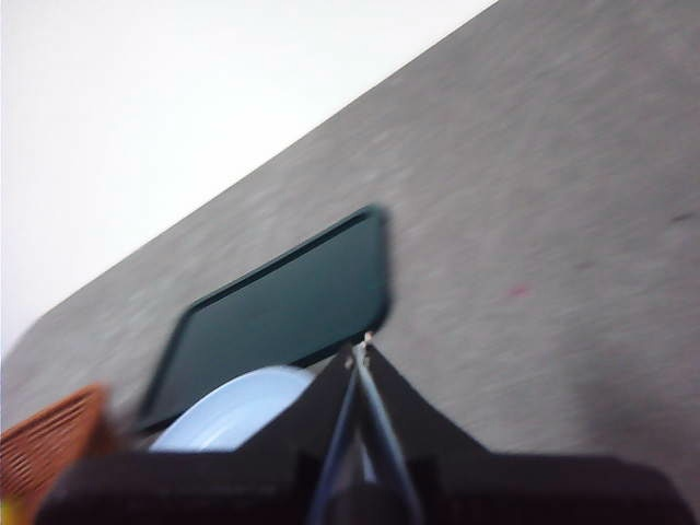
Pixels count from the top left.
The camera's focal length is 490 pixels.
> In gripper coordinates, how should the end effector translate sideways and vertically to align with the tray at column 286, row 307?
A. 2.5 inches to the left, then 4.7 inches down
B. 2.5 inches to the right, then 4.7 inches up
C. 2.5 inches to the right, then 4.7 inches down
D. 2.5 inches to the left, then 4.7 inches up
A
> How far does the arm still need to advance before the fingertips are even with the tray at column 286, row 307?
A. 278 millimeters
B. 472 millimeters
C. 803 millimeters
A
